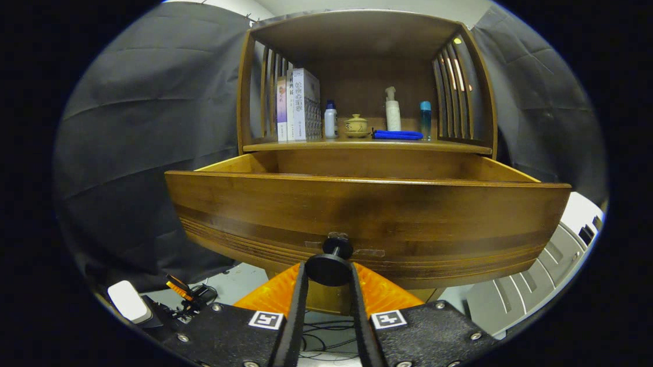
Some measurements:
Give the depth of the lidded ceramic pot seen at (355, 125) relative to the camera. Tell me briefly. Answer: About 540mm from the camera.
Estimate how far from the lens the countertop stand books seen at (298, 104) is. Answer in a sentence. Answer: I'd say 486mm.
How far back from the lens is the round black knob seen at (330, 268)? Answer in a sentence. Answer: I'd estimate 127mm.
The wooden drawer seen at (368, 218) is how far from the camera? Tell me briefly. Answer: Roughly 160mm.
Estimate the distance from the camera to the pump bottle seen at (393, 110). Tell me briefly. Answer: 536mm.
